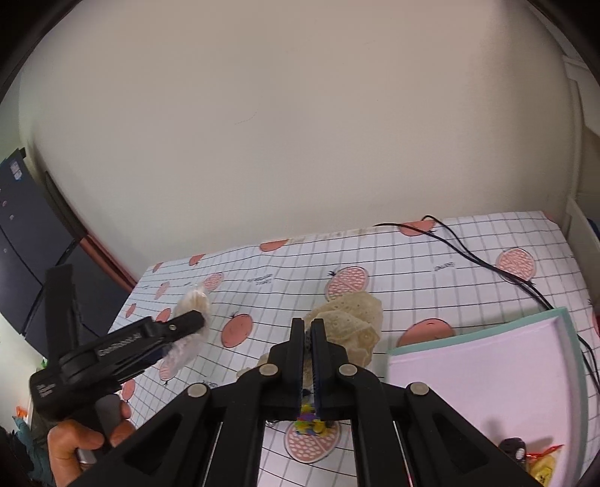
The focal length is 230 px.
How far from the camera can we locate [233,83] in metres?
0.303

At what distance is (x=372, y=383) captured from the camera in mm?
69

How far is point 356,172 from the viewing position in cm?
36.8

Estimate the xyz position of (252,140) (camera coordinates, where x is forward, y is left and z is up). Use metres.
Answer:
(0.383, 0.083, 0.229)

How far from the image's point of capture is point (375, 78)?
24.1 centimetres

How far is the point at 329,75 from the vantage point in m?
0.259

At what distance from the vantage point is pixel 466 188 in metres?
0.300

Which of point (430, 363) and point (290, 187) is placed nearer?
point (430, 363)

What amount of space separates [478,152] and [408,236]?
7.83 inches

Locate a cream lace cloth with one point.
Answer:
(353, 322)

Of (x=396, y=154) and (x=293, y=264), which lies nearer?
(x=396, y=154)

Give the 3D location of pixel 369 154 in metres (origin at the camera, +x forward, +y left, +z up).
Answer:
(0.336, -0.119, 0.178)

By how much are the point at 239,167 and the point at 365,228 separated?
28.3cm

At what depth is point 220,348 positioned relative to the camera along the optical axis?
37.6cm

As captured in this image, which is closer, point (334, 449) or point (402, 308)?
point (334, 449)

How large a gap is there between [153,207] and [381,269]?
0.672 meters

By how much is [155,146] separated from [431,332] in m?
0.679

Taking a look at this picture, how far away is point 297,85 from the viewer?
284 mm

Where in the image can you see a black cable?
[469, 255]
